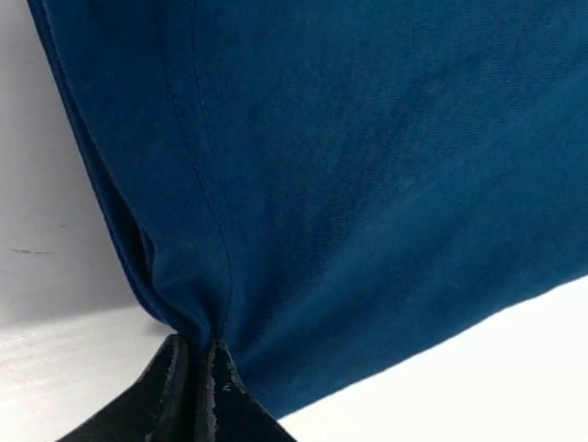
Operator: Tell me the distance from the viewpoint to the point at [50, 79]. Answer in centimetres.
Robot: 12.2 centimetres
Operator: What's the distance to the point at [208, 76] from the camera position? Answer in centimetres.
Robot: 13.0 centimetres
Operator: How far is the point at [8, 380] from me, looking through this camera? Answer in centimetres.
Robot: 15.3 centimetres
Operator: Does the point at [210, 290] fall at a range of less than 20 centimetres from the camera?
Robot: yes
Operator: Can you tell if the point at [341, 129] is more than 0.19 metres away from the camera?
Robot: no
